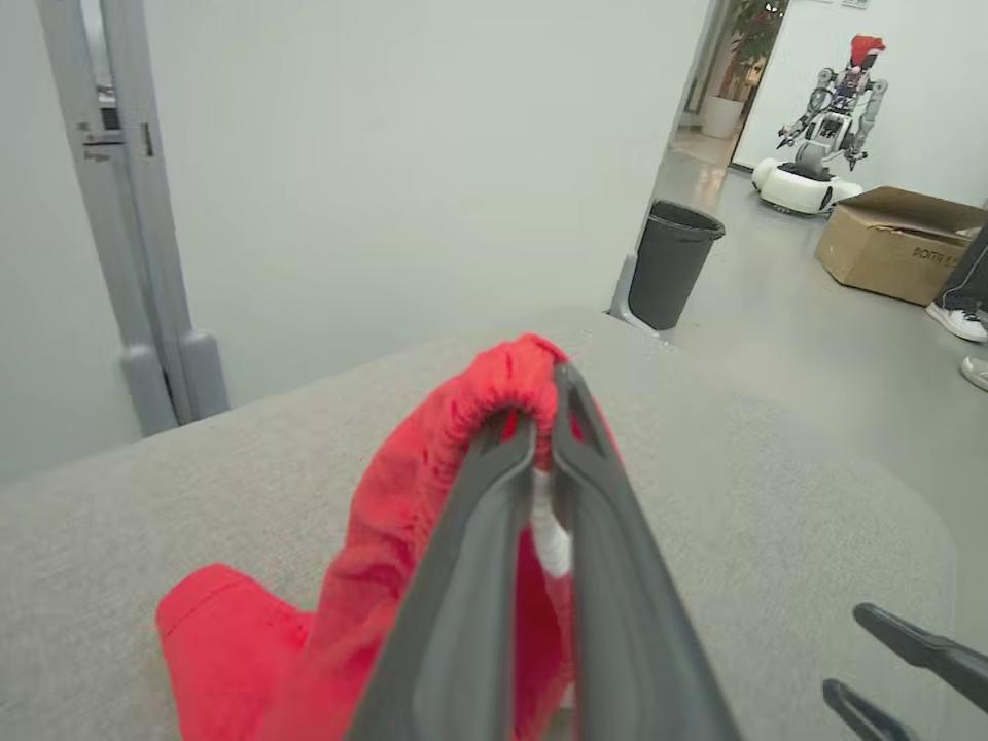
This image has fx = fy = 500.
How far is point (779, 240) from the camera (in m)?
2.599
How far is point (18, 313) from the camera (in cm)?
51.3
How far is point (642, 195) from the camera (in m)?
1.183
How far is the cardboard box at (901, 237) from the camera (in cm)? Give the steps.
Real size ≈ 42.7 cm
Edge pixels: (887, 294), (913, 193)
Apparent size = √((913 − 887)² + (294 − 193)²) = 104 px
Depth = focal length × real size ÷ apparent size = 500 × 42.7 ÷ 104 = 205.3 cm
